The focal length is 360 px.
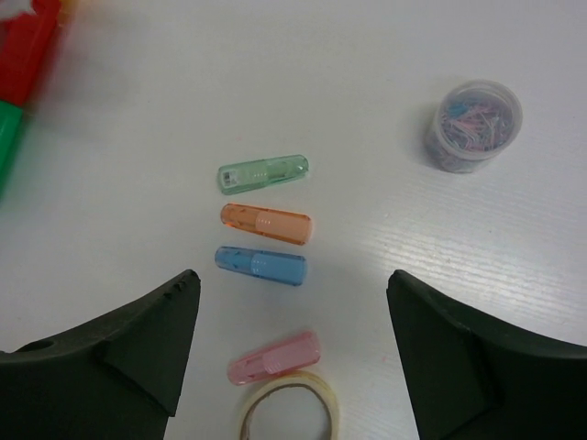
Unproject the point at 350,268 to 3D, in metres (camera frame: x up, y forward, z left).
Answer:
(-0.040, 0.315, -0.046)

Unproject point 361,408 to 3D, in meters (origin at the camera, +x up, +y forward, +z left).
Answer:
(-0.156, 0.301, -0.054)

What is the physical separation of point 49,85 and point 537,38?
1.602 ft

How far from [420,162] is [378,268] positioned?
0.099m

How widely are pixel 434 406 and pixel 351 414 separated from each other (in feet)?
0.755

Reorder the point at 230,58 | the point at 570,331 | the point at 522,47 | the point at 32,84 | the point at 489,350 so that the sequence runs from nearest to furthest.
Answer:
the point at 489,350 → the point at 570,331 → the point at 522,47 → the point at 230,58 → the point at 32,84

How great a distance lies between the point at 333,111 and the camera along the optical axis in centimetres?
33.3

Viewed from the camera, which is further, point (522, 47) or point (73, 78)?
point (73, 78)

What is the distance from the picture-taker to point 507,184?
0.300 meters

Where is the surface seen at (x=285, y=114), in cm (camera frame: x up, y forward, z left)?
(10.2, 34.0, 1.2)

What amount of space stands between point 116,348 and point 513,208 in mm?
311

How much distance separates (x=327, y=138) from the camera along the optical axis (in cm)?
33.1

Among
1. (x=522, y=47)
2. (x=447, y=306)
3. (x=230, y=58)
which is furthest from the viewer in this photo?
(x=230, y=58)

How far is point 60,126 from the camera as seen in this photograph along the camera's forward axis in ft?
1.260

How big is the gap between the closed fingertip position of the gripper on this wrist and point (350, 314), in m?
0.178

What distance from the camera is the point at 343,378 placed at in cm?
30.6

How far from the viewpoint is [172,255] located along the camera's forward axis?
34.5cm

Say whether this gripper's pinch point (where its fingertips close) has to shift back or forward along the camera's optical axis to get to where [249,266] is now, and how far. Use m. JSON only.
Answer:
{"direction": "forward", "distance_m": 0.170}

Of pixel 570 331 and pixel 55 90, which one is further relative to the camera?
pixel 55 90

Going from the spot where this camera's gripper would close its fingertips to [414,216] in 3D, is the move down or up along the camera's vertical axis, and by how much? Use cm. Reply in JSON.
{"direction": "up", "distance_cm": 2.8}

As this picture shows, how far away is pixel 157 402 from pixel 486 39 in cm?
36.6

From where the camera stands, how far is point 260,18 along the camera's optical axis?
0.356 meters

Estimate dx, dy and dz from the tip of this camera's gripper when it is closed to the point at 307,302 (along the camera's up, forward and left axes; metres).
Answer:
(-0.048, 0.169, -0.011)

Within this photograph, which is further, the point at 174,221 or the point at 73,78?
the point at 73,78

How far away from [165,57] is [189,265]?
217 mm

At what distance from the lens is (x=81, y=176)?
1.224 ft

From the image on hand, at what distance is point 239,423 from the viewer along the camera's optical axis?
31.4cm
